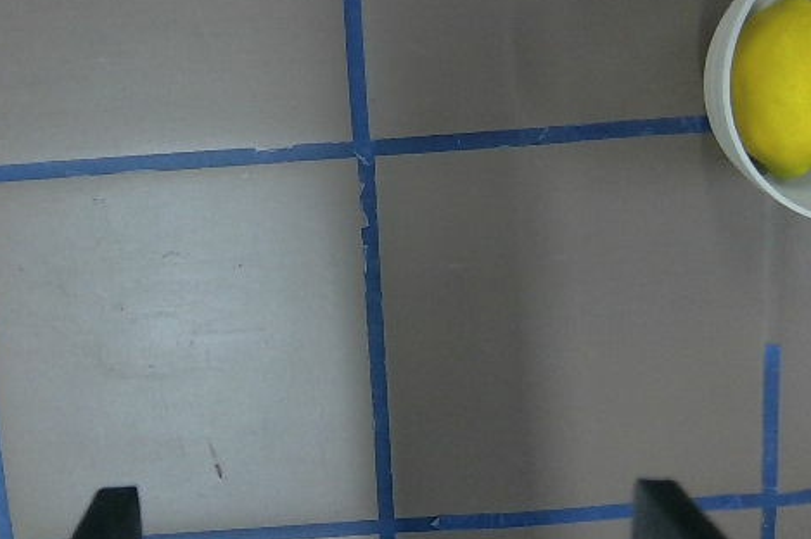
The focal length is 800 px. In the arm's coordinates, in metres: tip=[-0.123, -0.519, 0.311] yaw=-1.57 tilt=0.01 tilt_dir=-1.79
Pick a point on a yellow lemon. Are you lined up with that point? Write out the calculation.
Yellow lemon: pixel (796, 83)
Going straight down, the gripper lands at: (340, 247)
Offset right in the image ≈ 0.228 m
Offset up in the image ≈ 0.089 m
Image right, in the arm's axes = (cos(yaw), sin(yaw)) = (cos(-1.57), sin(-1.57)) = (0.001, -1.000)
Image up, in the arm's axes = (-sin(yaw), cos(yaw)) = (1.000, 0.001)
Move = offset right * image right + offset up * image up = 0.228 * (0.001, -1.000) + 0.089 * (1.000, 0.001) = (0.089, -0.228) m
Target = tip + move = (-0.123, -0.519) + (0.089, -0.228) = (-0.034, -0.747) m
Distance to move = sqrt(0.089^2 + (-0.228)^2) = 0.245 m
Lined up (within 0.02 m)? 0.245 >= 0.02, so no
